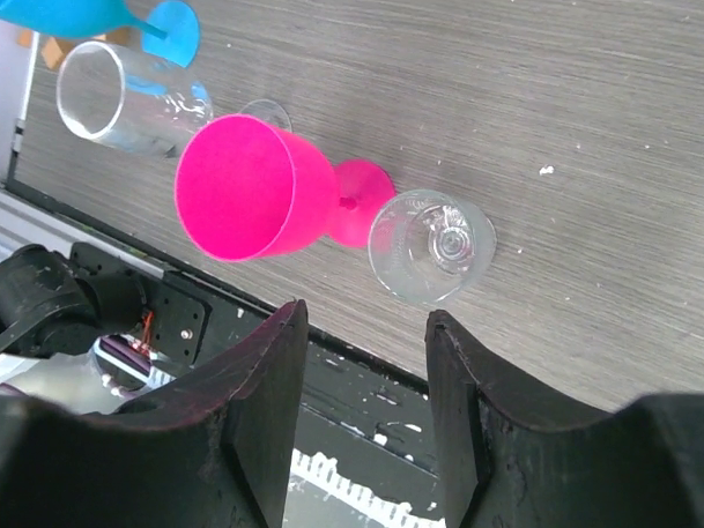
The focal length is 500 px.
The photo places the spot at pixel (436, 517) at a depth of 41.5 centimetres.
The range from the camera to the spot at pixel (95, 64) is 31.5 centimetres.
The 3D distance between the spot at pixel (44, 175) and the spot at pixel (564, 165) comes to 57.5 centimetres.
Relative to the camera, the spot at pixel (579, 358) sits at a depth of 36.4 centimetres.
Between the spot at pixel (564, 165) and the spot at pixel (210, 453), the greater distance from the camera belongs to the spot at pixel (564, 165).
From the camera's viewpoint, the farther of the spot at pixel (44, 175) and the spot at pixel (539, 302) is the spot at pixel (44, 175).
